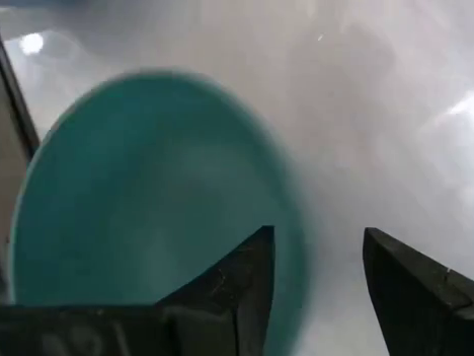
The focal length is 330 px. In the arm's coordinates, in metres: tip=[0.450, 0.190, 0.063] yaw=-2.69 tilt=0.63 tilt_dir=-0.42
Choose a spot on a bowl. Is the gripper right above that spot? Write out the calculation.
Bowl: at (154, 203)
Going straight down, the gripper lands at: (362, 231)
Offset right in the image ≈ -0.127 m
Offset up in the image ≈ 0.016 m
Image right, in the arm's axes = (cos(yaw), sin(yaw)) = (cos(-2.69), sin(-2.69)) = (-0.900, -0.436)
Image up, in the arm's axes = (-sin(yaw), cos(yaw)) = (0.436, -0.900)
Move = offset right × image right + offset up × image up = -0.127 × (-0.900, -0.436) + 0.016 × (0.436, -0.900) = (0.121, 0.041) m
Target = tip + move = (0.450, 0.190) + (0.121, 0.041) = (0.571, 0.231) m
Distance to move = √(0.121² + 0.041²) = 0.128 m
Lined up (within 0.02 m)? 0.128 ≥ 0.02, so no
